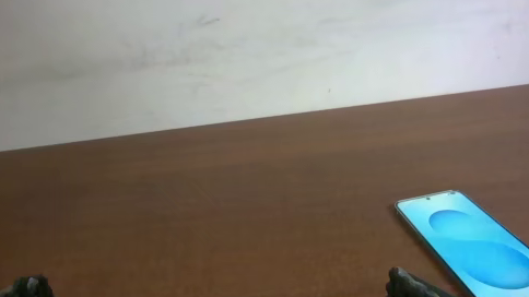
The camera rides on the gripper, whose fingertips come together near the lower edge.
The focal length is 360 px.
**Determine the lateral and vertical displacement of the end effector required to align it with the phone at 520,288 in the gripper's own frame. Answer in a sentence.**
To line the gripper up with the phone at 520,288 in its own frame, it should move 219 millimeters to the right and 122 millimeters down.

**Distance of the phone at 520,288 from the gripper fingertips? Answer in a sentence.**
The gap between the jaw tips and the phone at 520,288 is about 279 millimeters.

